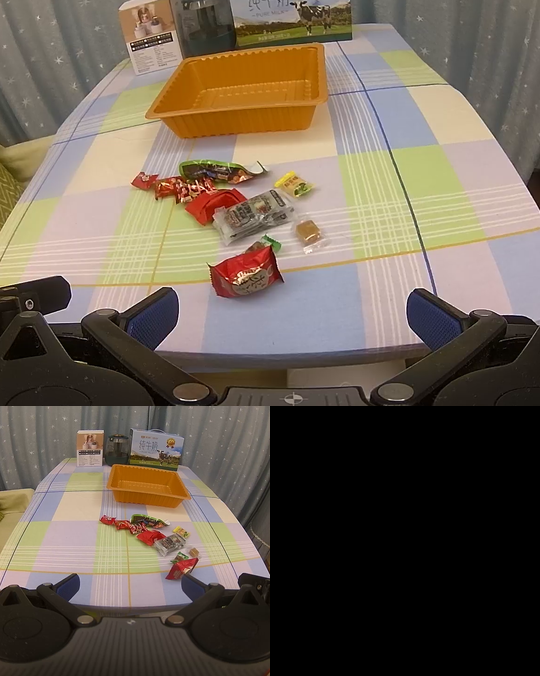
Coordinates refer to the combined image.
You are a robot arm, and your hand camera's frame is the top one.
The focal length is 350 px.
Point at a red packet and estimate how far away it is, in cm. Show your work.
Pixel: (247, 271)
Endpoints: (236, 255), (255, 293)
Apparent size = √((255 - 236)² + (293 - 255)²) = 42 px
Real size ≈ 3.9 cm
Depth = focal length × real size / apparent size = 350 × 3.9 / 42 = 32.5 cm
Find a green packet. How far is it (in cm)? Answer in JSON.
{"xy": [219, 170], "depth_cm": 43.7}
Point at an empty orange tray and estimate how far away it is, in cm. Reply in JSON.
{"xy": [247, 124], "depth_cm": 51.0}
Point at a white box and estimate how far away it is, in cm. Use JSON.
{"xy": [151, 35], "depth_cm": 72.1}
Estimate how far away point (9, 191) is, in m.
0.96
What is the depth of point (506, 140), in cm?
122.5
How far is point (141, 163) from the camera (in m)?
0.51
